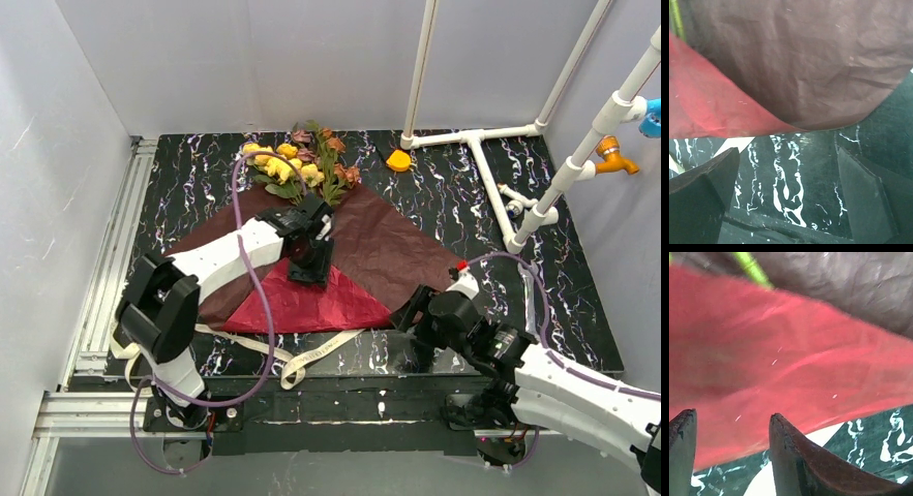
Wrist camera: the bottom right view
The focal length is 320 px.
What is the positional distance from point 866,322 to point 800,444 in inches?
5.14

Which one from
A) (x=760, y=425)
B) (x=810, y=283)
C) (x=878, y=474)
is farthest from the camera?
(x=878, y=474)

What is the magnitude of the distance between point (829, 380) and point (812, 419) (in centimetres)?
3.9

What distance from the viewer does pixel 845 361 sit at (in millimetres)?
193

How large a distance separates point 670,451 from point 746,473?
0.174 meters

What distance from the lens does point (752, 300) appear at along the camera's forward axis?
0.525 ft

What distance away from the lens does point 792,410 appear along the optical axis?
21.1 cm

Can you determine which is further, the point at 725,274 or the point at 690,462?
the point at 725,274

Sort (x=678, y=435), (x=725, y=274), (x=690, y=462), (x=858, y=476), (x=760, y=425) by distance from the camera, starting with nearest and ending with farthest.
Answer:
(x=858, y=476), (x=678, y=435), (x=690, y=462), (x=725, y=274), (x=760, y=425)

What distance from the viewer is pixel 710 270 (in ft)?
0.526

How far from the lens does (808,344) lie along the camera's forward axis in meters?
0.180

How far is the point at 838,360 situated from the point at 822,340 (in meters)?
0.017

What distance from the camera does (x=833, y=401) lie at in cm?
21.6

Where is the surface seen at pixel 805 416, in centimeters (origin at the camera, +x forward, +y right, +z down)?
(21.9, 0.9, 2.8)

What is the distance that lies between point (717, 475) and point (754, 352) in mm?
122

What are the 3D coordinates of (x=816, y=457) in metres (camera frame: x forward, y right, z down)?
(0.092, 0.007, 0.023)

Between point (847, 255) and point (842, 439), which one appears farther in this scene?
point (842, 439)

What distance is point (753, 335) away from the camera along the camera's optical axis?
0.167 metres

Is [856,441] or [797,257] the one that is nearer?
[797,257]

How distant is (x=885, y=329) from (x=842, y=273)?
0.053 meters

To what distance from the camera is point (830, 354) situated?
188 mm

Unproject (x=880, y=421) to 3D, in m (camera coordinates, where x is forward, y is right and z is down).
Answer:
(0.274, 0.071, 0.038)

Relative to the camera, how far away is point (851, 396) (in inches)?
8.52
